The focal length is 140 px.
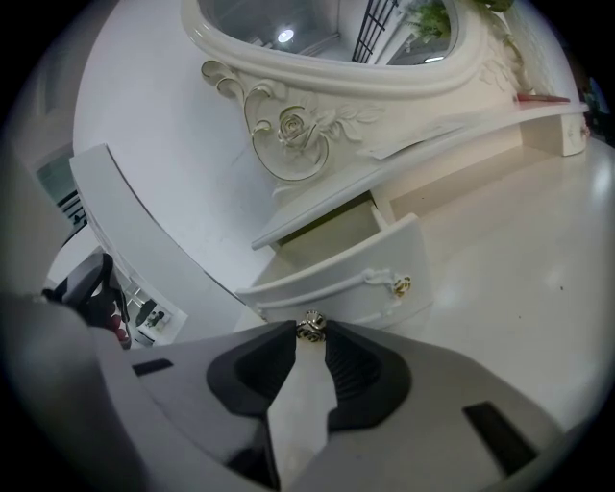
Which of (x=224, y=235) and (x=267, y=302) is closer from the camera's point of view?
(x=267, y=302)

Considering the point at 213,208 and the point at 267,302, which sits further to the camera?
the point at 213,208

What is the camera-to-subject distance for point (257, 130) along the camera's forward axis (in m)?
0.192

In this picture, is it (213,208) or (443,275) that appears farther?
(213,208)

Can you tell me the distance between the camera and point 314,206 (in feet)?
0.445

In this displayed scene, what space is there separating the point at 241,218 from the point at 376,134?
0.405 m

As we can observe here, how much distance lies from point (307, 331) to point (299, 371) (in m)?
0.078

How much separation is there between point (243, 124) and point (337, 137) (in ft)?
0.753

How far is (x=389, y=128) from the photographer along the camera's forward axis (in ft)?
0.542

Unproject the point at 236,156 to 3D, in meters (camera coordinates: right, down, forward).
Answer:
(-0.181, -0.230, 0.302)

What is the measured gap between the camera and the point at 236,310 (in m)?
0.793

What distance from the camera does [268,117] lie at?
0.603 feet

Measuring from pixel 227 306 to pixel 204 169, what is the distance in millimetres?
727

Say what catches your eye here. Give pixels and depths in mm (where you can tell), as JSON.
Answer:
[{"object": "gold knob", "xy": [401, 285]}, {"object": "drawer", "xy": [336, 280], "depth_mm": 102}]

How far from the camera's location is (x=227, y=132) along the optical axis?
0.266m

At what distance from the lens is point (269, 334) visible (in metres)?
0.079

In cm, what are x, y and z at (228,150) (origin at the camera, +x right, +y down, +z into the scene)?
(-20.5, -24.7, 29.5)

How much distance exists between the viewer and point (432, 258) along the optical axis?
0.129 metres
